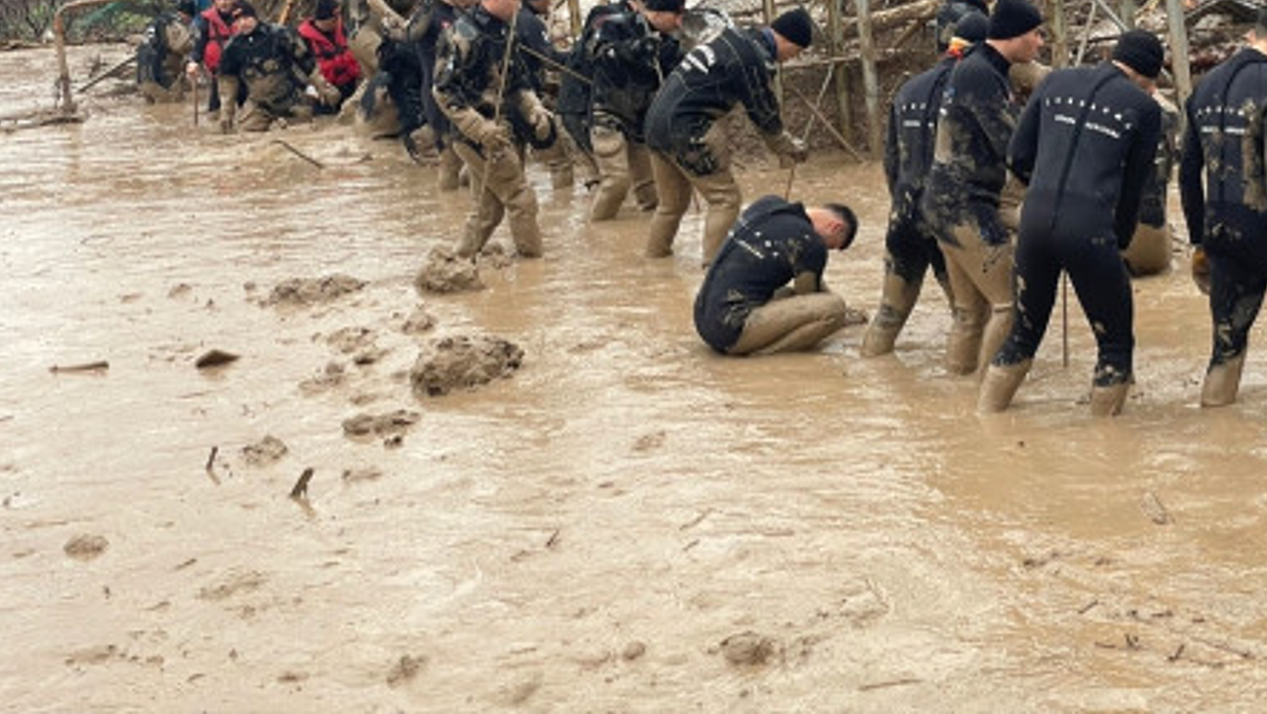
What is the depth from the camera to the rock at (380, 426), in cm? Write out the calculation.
Edges: (341, 426), (418, 420)
Physical span parallel to the image plane ≈ 32.1 cm
Span in the image = √((418 - 341)² + (426 - 420)²) = 77 px
Focal length ≈ 2040 px
Distance = focal length · physical span / span in the image = 2040 · 32.1 / 77 = 850.4 cm
